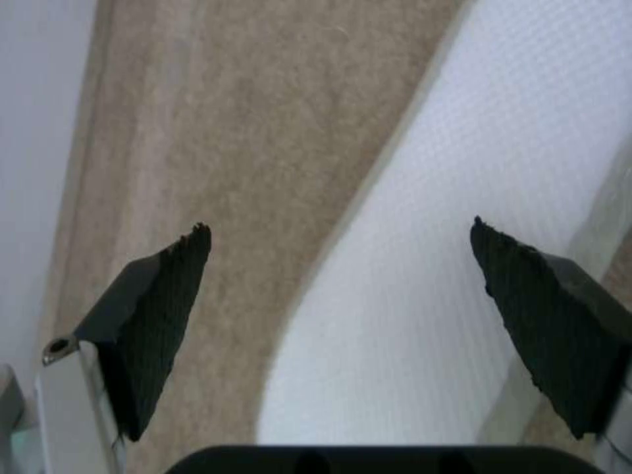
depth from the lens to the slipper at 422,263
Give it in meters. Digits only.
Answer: 0.17
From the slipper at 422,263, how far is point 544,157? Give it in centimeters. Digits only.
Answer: 6
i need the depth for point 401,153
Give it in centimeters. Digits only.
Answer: 18
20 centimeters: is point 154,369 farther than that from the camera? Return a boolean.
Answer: false
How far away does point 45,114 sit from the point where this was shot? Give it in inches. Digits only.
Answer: 16
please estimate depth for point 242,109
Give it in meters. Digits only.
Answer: 0.27
